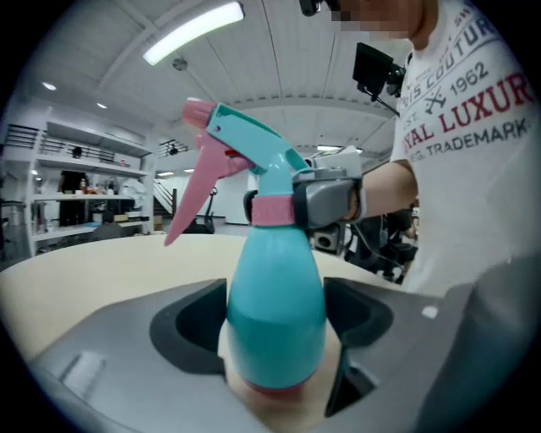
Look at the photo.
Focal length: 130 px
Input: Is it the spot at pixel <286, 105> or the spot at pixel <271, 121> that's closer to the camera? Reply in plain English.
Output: the spot at pixel <286, 105>
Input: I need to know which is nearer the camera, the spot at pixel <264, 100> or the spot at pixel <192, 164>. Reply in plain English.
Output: the spot at pixel <264, 100>
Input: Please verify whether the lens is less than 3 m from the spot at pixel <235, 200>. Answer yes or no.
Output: No.
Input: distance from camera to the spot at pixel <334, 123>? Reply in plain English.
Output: I'd estimate 2.4 m.
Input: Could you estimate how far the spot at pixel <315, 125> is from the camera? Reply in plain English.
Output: The camera is 2.6 m from the spot at pixel <315, 125>.
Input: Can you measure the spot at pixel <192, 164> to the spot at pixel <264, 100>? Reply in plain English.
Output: Close to 5.1 m.
